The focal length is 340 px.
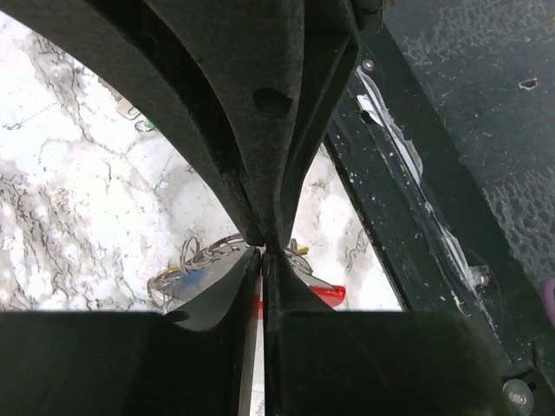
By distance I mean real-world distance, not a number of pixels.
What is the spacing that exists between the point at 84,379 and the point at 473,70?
0.46 meters

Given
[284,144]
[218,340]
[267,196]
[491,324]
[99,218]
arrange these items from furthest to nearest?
[491,324]
[99,218]
[267,196]
[284,144]
[218,340]

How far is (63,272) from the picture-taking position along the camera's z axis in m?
0.26

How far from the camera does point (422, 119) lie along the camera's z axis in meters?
0.35

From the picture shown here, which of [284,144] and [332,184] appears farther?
[332,184]

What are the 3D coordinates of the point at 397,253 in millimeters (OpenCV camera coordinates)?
(106, 37, 309)

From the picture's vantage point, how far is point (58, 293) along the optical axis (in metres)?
0.26

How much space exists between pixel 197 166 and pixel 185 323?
0.150ft

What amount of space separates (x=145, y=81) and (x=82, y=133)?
0.879ft

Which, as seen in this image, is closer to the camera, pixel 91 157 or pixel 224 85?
pixel 224 85

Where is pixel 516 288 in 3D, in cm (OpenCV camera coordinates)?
(22.2, 7.1, 31.6)

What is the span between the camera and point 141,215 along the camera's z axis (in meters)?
0.28

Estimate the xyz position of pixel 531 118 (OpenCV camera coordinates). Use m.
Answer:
(0.279, -0.105, 0.375)

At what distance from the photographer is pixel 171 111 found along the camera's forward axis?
0.08 m

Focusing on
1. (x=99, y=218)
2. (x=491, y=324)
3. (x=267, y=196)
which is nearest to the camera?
(x=267, y=196)

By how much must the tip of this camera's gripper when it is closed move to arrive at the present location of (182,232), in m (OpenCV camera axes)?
(-0.074, -0.002, 0.133)

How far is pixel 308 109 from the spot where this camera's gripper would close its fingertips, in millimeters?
71

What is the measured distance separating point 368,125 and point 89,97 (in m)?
0.26

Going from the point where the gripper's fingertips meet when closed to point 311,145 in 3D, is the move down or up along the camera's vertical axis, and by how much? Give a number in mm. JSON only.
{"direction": "up", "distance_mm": 43}

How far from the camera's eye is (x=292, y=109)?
0.07 m

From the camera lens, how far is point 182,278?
26.7 centimetres

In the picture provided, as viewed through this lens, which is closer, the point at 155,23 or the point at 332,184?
the point at 155,23

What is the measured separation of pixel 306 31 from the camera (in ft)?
0.31

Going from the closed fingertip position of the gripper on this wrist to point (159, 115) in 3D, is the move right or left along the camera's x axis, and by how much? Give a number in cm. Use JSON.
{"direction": "left", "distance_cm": 2.1}

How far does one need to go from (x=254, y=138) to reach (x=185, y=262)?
0.22 m

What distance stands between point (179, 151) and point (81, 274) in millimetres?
220

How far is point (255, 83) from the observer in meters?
0.06
